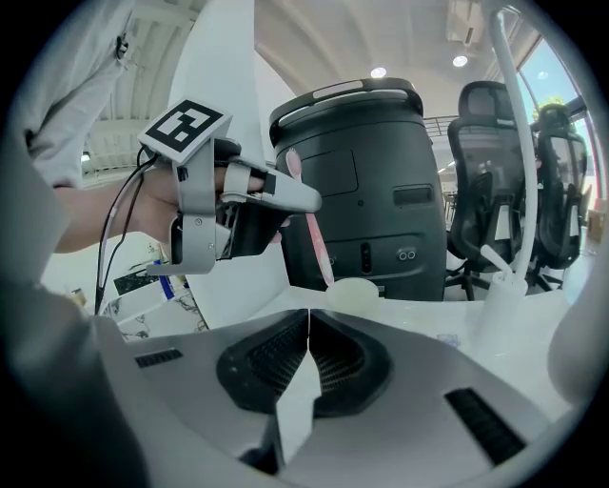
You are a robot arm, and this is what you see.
> Estimate how far from the lens the surface at column 194, row 321 is.
A) 1798 millimeters
B) 876 millimeters
C) 427 millimeters
D) 3688 millimeters
C) 427 millimeters
> If you measured straight from the surface at column 194, row 321 to the surface at column 289, row 134 with a ruler, what would you get?
A) 349 millimeters
B) 752 millimeters
B) 752 millimeters
> Give me the depth of the surface at column 259, row 176.
A) 209 millimeters
B) 123 millimeters
C) 72 millimeters
B) 123 millimeters
